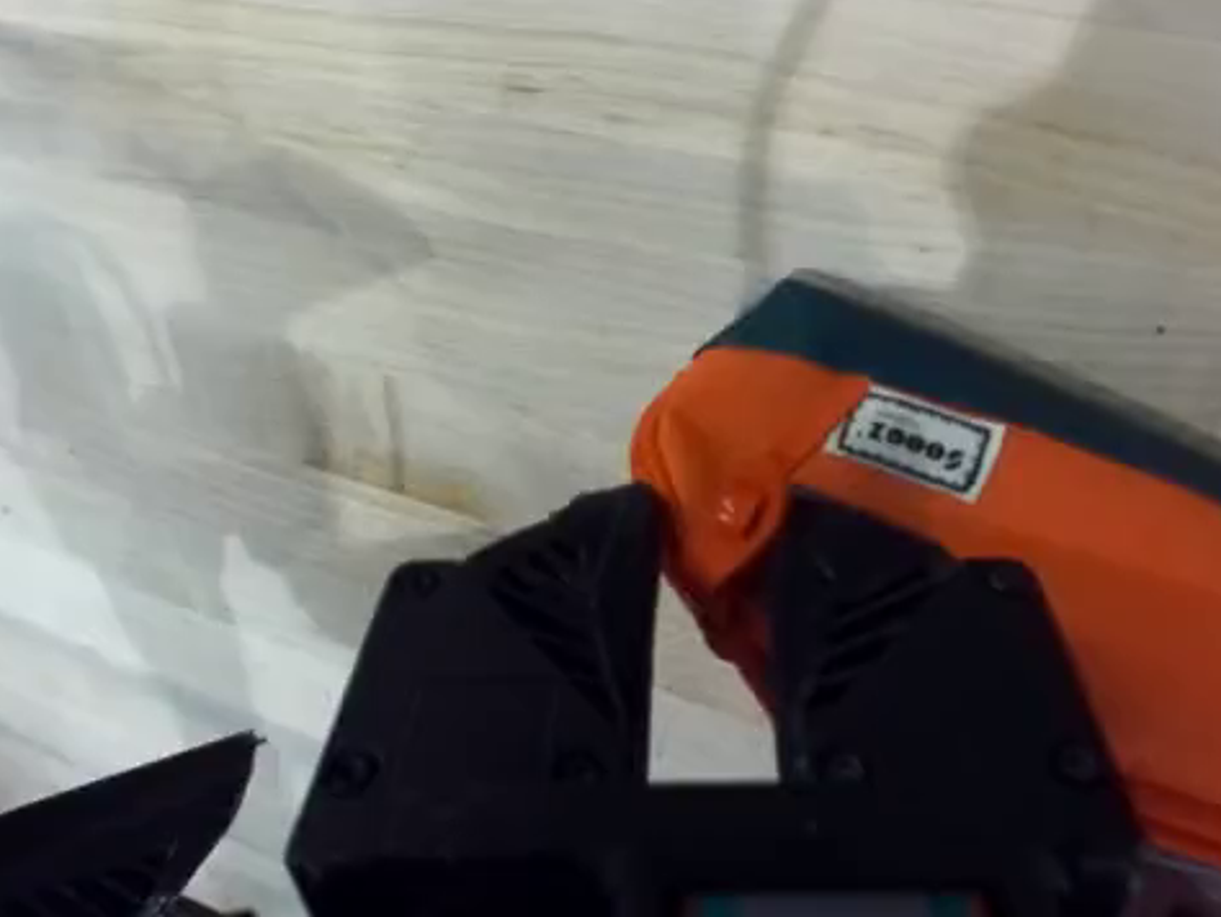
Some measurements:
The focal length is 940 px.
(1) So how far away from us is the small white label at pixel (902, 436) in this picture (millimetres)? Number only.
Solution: 221
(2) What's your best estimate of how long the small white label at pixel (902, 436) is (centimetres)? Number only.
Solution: 3.5
